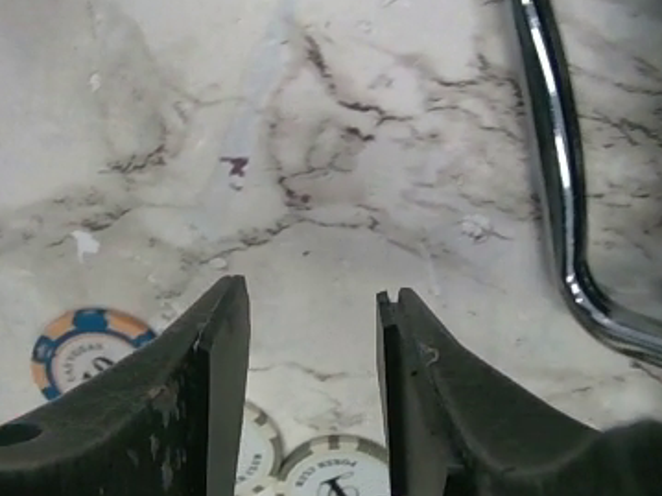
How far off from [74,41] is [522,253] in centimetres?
12.1

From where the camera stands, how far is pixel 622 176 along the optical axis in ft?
0.575

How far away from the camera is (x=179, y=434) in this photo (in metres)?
0.106

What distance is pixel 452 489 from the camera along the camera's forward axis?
3.12 inches

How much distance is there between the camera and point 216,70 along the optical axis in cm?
16.7

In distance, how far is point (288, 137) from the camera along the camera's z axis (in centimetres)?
17.4

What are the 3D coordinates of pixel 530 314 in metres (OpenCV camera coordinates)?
(0.054, 0.018, 0.195)

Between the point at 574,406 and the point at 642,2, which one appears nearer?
the point at 642,2

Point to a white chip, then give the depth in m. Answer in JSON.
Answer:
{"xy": [340, 485], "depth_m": 0.224}

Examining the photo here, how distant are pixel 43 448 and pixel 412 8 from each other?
12.2 cm

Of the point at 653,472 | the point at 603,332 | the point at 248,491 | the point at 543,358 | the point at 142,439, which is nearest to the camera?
the point at 653,472

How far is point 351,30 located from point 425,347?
8.3cm

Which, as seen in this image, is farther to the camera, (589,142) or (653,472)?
(589,142)

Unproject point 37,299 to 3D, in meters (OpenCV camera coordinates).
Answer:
(-0.080, 0.014, 0.198)

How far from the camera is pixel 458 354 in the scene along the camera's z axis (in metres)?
0.105

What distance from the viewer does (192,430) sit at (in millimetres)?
114

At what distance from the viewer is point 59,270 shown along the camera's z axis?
194 mm

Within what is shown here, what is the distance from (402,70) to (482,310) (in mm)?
69
